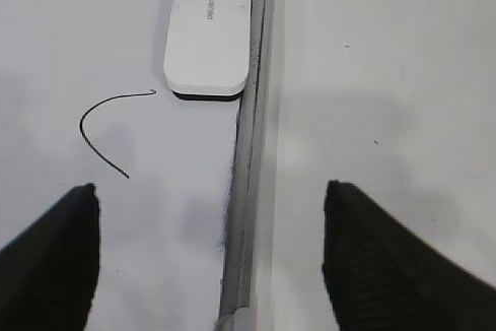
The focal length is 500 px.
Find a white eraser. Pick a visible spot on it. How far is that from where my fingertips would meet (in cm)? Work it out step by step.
Where the fingertips would meet: pixel (209, 215), depth ≈ 12.1 cm
White eraser: pixel (208, 38), depth ≈ 37.1 cm
Forward = object depth − fingertip depth = 37.1 − 12.1 = 25.0 cm
Right of the fingertips ≈ -0.3 cm
Down from the fingertips ≈ -8.0 cm
Total distance = √(forward² + right² + down²) = √(25.0² + (-0.3)² + (-8.0)²) = 26.3 cm
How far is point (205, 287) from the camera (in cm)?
28.5
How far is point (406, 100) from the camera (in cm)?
37.7
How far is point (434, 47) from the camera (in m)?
0.408
